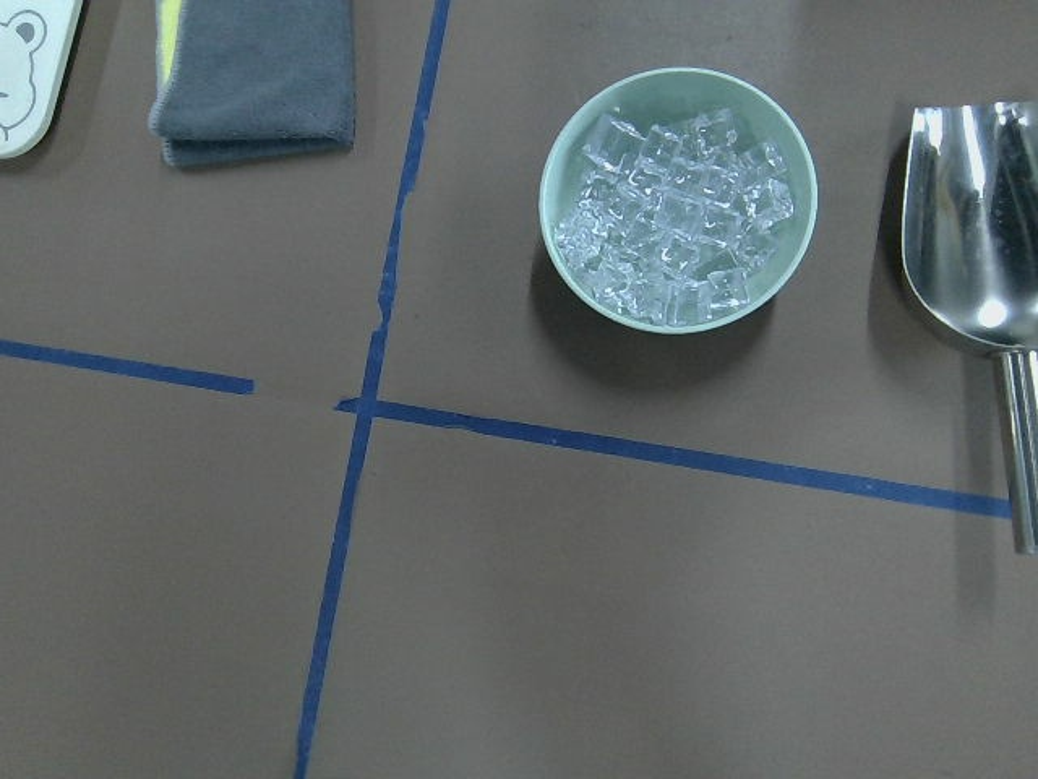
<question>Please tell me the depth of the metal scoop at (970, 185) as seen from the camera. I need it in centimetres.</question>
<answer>The metal scoop at (970, 185) sits about 38.7 centimetres away.</answer>
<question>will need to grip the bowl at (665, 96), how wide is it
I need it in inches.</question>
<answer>Best guess: 5.3 inches.</answer>
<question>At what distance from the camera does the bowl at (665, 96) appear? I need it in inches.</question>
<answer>15.3 inches.</answer>
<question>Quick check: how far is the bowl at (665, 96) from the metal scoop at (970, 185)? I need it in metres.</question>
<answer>That's roughly 0.164 metres.</answer>
